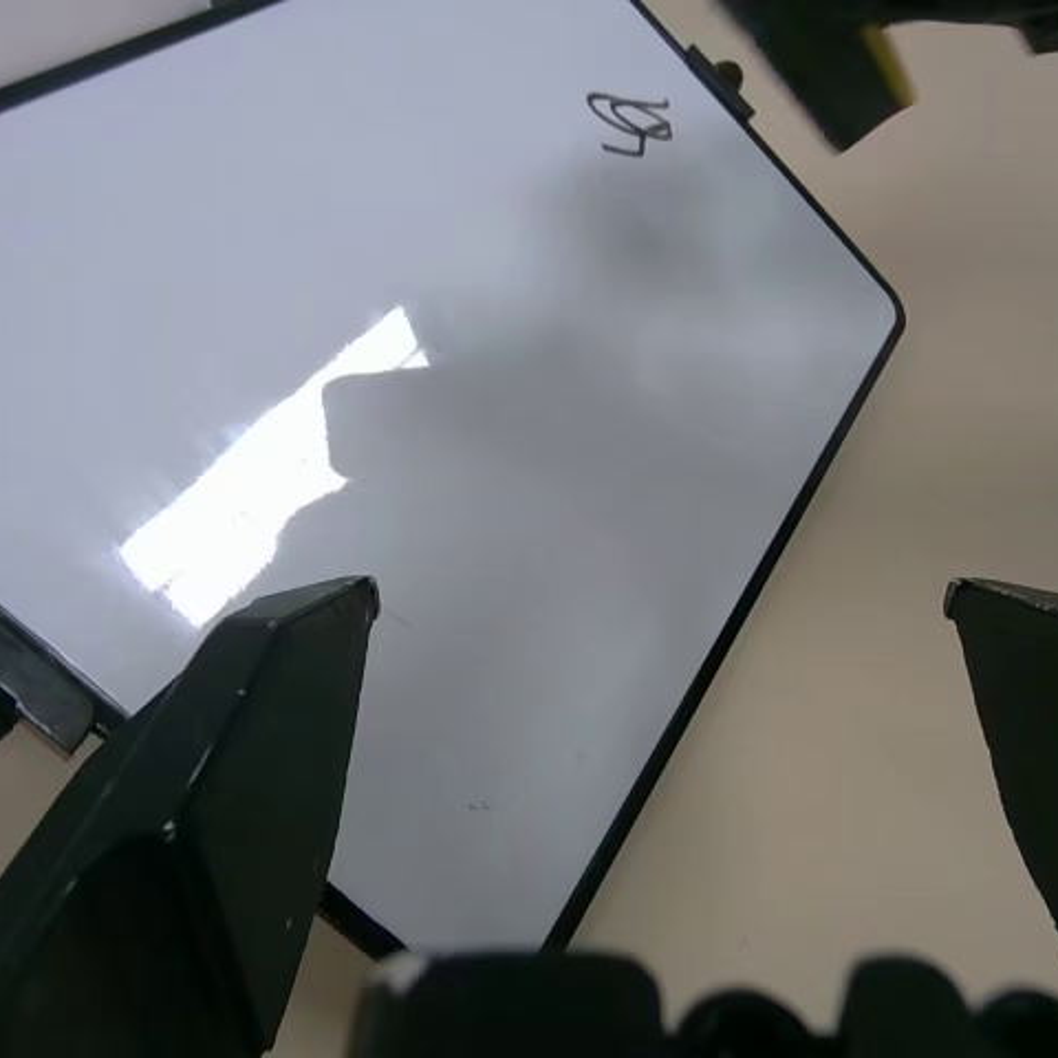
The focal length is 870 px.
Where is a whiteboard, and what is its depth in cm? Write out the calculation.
Location: (298, 298)
Endpoints: (58, 92), (718, 639)
Span in pixels = √((718 - 58)² + (639 - 92)²) = 857 px
True span ≈ 19.0 cm
Depth = focal length · true span / span in pixels = 870 · 19.0 / 857 = 19.3 cm
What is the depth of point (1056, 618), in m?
0.08
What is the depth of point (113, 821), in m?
0.06
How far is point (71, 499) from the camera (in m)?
0.15
